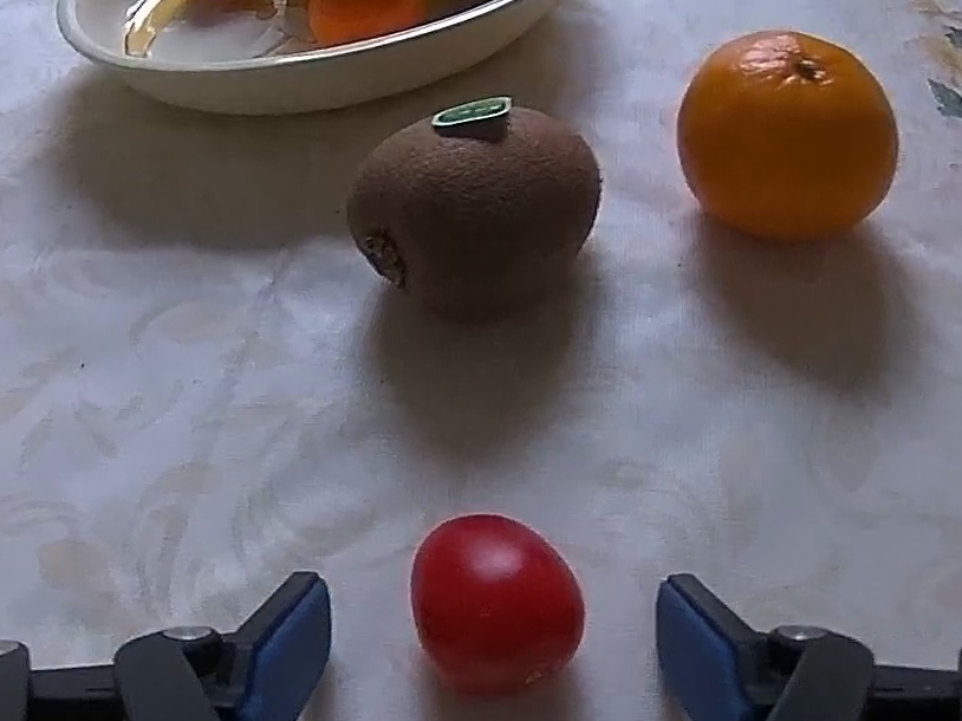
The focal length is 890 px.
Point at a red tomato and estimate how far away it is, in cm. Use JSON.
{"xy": [496, 621], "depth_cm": 12.6}
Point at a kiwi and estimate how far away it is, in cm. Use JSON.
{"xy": [475, 218], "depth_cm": 18.3}
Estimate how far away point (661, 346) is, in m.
0.20
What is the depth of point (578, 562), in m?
0.17
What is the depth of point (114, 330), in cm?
21.3
